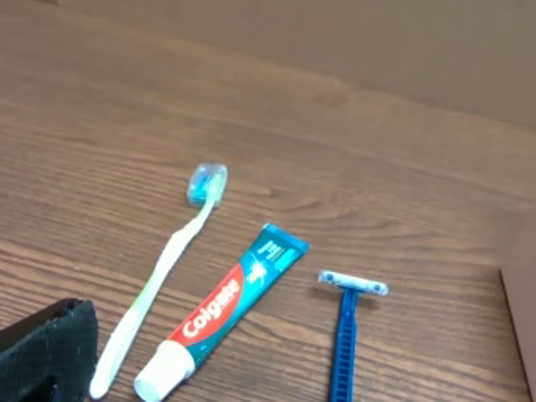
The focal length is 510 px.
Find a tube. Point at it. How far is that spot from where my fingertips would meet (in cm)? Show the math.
Where the fingertips would meet: at (329, 330), depth: about 9.5 cm
Tube: at (277, 249), depth: about 33.7 cm
Forward = object depth - fingertip depth = 33.7 - 9.5 = 24.2 cm
Right of the fingertips: about -3.7 cm
Down from the fingertips: about 3.2 cm
Distance = sqrt(forward^2 + right^2 + down^2) = sqrt(24.2^2 + (-3.7)^2 + 3.2^2) = 24.7 cm
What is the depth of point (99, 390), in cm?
23.7
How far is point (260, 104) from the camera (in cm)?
52.6
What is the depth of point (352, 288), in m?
0.322
